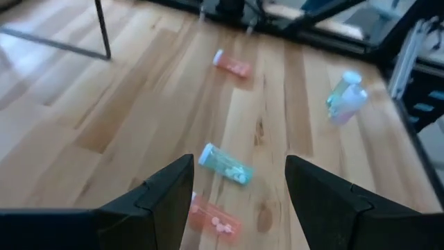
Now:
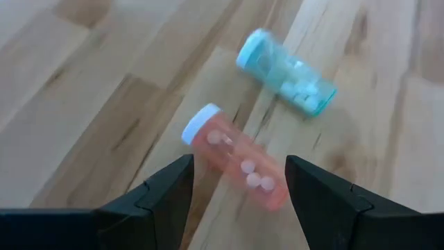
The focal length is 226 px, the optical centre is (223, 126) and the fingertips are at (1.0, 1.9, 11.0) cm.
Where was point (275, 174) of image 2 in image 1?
[231, 222]
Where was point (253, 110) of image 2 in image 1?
[212, 188]
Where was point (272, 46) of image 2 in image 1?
[217, 150]
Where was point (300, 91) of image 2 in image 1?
[235, 172]
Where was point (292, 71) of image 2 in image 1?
[228, 163]
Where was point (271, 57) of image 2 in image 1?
[217, 156]
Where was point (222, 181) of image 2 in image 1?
[203, 234]
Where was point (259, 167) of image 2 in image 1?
[222, 219]
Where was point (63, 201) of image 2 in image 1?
out of view
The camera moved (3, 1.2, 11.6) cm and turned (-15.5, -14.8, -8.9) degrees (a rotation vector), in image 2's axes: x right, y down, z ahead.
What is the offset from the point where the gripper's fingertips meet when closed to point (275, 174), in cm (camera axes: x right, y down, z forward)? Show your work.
Match in image 1: (231, 222)
Lens distortion: small, but there's too little parallax to triangulate reliably
Depth ≈ 13.4 cm
Right of the camera = (x - centre x) · depth / focal length = (275 - 223) · 13.4 / 226 = 3.1 cm
Down from the camera = (y - centre y) · depth / focal length = (174 - 126) · 13.4 / 226 = 2.8 cm
From the fingertips = (right, down, depth) - fingertips = (3.1, 2.8, 13.4) - (1.0, 1.9, 11.0) = (2.1, 0.9, 2.4) cm
Between the fingers? no
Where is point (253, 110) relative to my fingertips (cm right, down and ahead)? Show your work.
Match in image 1: (212, 188)
Lens distortion: small
With the camera's turn undone = (212, 188) rotated by (15.5, 14.8, 8.9) degrees = (266, 128)
Parallax in y = 128 - 110 = 18 px
Pixels from centre = 128 - 126 = 2 px
Depth = (focal length · move down - pixels from centre · move ahead) / parallax = (226 · 1.2 - 2 · 11.6) / 18 = (271.2 - 23.2) / 18 = 248 / 18 = 13.8 cm
Right of the camera = (x - centre x) · depth / focal length = (253 - 223) · 13.8 / 226 = 1.8 cm
Down from the camera = (y - centre y) · depth / focal length = (110 - 126) · 13.8 / 226 = -1.0 cm
From the fingertips = (right, down, depth) - fingertips = (1.8, -1.0, 13.8) - (1.0, 1.9, 11.0) = (0.8, -2.9, 2.8) cm
Between the fingers? no
